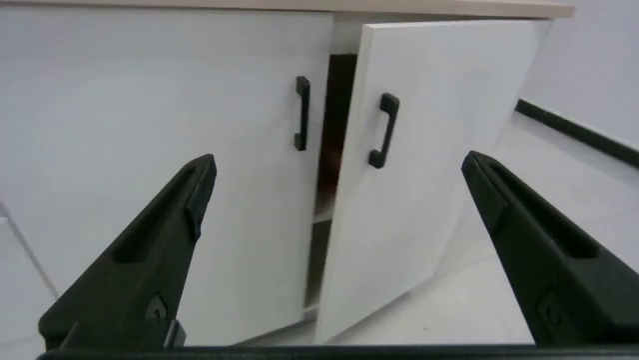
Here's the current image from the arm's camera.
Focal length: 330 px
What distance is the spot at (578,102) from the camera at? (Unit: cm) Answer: From the lens, the spot at (578,102) is about 178.0 cm away.
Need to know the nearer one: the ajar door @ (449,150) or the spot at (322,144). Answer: Of the ajar door @ (449,150) and the spot at (322,144), nearest the camera position is the spot at (322,144).
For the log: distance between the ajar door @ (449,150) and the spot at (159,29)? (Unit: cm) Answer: The real-world distance between the ajar door @ (449,150) and the spot at (159,29) is approximately 48.8 cm.
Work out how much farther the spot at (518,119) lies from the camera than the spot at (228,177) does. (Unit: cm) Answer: Relative to the spot at (228,177), the spot at (518,119) is further back by 154.2 cm.
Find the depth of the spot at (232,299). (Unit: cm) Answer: The range from the camera to the spot at (232,299) is 60.5 cm.
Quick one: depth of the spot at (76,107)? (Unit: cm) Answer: The range from the camera to the spot at (76,107) is 33.4 cm.
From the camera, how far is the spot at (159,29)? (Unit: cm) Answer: The estimated depth of the spot at (159,29) from the camera is 32.1 cm.
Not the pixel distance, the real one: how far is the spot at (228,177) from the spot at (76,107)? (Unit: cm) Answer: As the crow flies, the spot at (228,177) to the spot at (76,107) is 18.5 cm.
